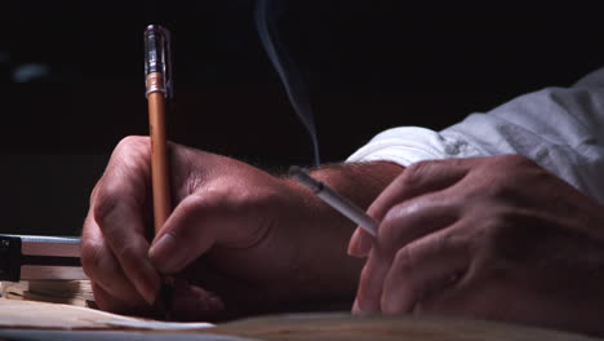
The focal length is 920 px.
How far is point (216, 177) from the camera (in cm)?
44.8
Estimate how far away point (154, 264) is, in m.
0.404
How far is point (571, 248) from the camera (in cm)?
34.7
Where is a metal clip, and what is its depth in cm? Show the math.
Position in the image: (158, 61)
Endpoints: (155, 25), (165, 97)
Apparent size = √((165 − 155)² + (97 − 25)²) = 73 px
True size ≈ 3.8 cm
Depth = focal length × true size ÷ apparent size = 920 × 3.8 ÷ 73 = 47.9 cm
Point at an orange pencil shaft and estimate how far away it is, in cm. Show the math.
Position in the image: (159, 155)
Endpoints: (155, 72), (160, 229)
Apparent size = √((160 − 155)² + (229 − 72)²) = 157 px
True size ≈ 7.5 cm
Depth = focal length × true size ÷ apparent size = 920 × 7.5 ÷ 157 = 43.9 cm
